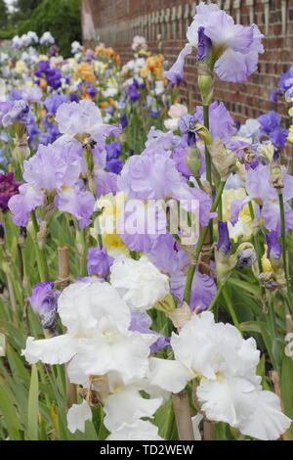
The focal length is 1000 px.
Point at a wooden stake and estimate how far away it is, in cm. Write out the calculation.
Location: (63, 285)
Endpoints: (62, 248), (69, 406)
Size in the image = sqrt((69 - 62)**2 + (406 - 248)**2) = 158 px
True size ~ 31.1 cm
Depth = focal length * true size / size in the image = 1000 * 31.1 / 158 = 196.8 cm
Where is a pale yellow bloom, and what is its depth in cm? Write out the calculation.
Location: (110, 223)
Endpoints: (109, 193), (113, 256)
Size in the image = sqrt((113 - 109)**2 + (256 - 193)**2) = 63 px
True size ~ 12.8 cm
Depth = focal length * true size / size in the image = 1000 * 12.8 / 63 = 203.2 cm
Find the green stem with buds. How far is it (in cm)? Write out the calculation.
Location: (201, 244)
Endpoints: (185, 300), (223, 180)
Size in the image = sqrt((223 - 185)**2 + (300 - 180)**2) = 126 px
True size ~ 21.7 cm
Depth = focal length * true size / size in the image = 1000 * 21.7 / 126 = 172.2 cm
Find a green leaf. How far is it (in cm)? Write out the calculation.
Location: (33, 405)
Endpoints: (32, 439), (34, 364)
Size in the image = sqrt((34 - 32)**2 + (439 - 364)**2) = 75 px
True size ~ 15.5 cm
Depth = focal length * true size / size in the image = 1000 * 15.5 / 75 = 206.7 cm
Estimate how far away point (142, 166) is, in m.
1.718
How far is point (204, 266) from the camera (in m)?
1.865
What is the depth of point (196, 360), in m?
1.513
